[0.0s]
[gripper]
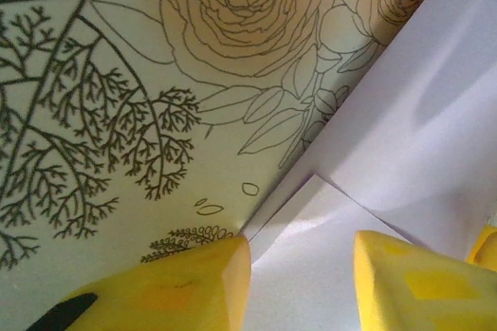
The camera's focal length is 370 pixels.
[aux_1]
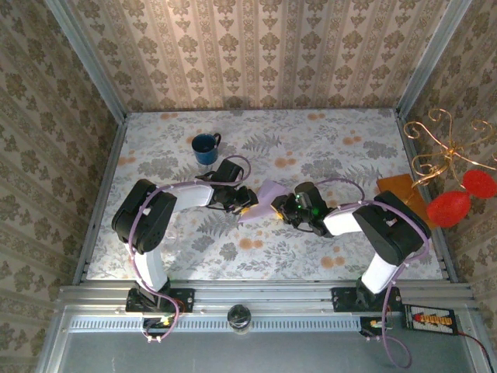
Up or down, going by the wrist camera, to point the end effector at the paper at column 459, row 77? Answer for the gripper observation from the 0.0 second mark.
up
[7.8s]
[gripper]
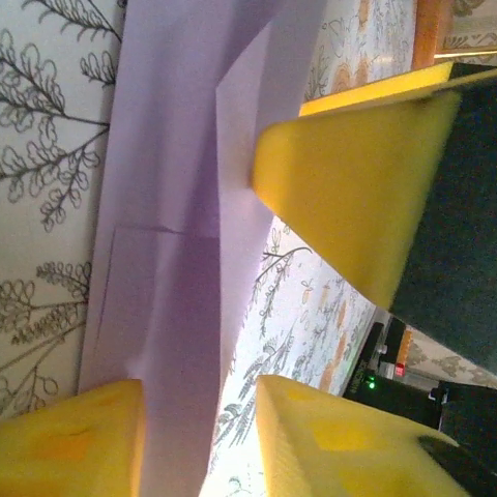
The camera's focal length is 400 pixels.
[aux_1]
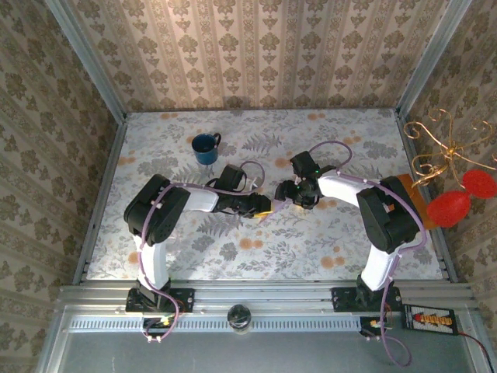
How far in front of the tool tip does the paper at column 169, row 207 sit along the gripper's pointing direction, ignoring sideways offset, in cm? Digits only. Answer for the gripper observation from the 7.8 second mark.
2.2
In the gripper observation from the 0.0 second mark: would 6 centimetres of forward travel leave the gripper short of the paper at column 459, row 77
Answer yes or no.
no
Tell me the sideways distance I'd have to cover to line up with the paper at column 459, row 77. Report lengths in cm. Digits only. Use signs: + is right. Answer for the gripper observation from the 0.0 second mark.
5.2
